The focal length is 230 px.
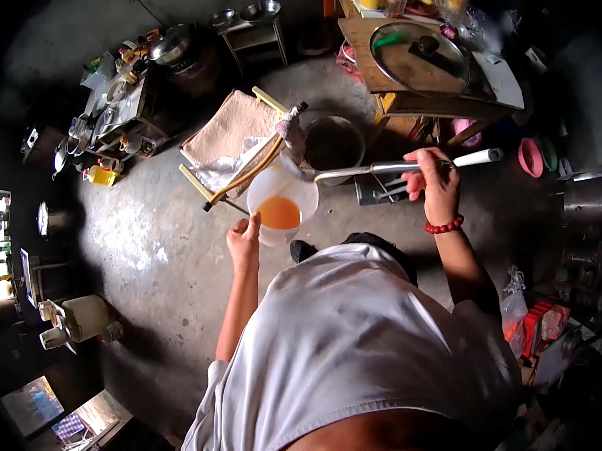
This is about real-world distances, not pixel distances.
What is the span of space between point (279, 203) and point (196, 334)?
1.457m

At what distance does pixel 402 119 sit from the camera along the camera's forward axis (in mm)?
1217

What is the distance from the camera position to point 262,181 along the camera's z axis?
520 mm

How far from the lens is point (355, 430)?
0.356ft

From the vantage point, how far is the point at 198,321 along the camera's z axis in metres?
1.498

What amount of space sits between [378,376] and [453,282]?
27.2 centimetres

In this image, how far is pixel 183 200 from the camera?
1473mm

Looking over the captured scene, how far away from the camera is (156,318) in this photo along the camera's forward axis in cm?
155.8

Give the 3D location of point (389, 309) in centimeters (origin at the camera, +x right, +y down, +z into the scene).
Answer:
(9.9, 9.4, 23.2)

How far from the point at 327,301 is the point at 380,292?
6.4 centimetres

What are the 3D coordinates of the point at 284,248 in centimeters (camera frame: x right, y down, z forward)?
(-10.1, 13.6, 137.4)

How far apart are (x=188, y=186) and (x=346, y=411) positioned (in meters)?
1.631

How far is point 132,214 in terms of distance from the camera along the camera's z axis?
1.569 meters

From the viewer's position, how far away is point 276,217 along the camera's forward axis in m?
0.706

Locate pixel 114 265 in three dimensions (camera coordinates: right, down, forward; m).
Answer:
(-1.744, 0.362, 1.613)

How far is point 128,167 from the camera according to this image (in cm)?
149.5
